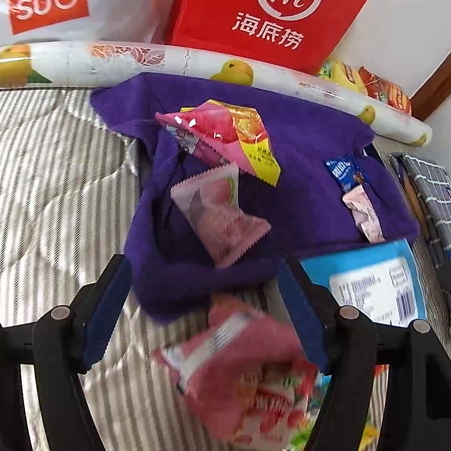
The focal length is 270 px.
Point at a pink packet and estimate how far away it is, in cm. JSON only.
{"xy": [208, 199], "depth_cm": 19.1}
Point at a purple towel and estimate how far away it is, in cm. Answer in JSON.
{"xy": [176, 278], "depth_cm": 15.6}
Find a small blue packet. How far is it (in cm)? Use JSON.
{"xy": [345, 171], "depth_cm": 29.8}
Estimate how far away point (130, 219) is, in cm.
20.8
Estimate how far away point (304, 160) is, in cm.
30.5
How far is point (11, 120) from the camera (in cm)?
21.6
